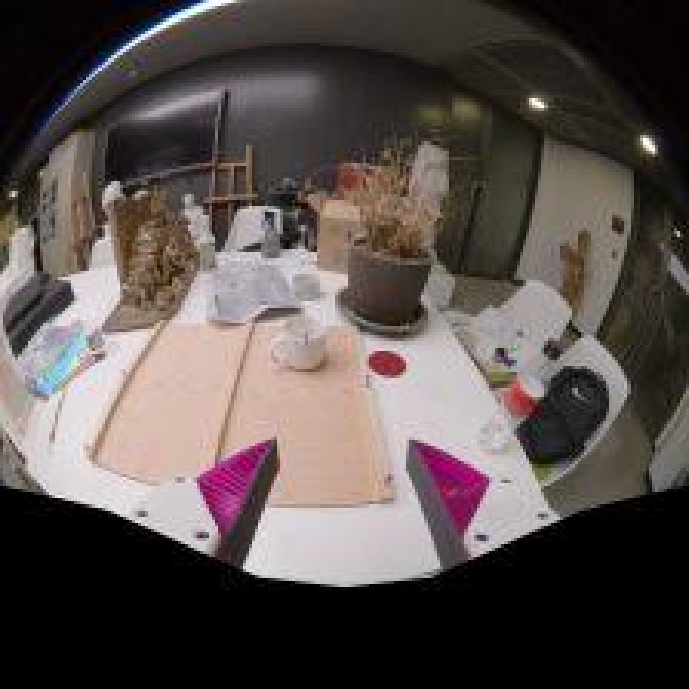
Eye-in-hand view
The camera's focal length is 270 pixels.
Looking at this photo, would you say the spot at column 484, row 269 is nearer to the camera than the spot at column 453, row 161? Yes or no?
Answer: No
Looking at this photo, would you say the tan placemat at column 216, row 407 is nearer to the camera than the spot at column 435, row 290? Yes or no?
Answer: Yes
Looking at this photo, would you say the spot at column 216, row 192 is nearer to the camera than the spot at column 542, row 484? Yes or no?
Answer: No
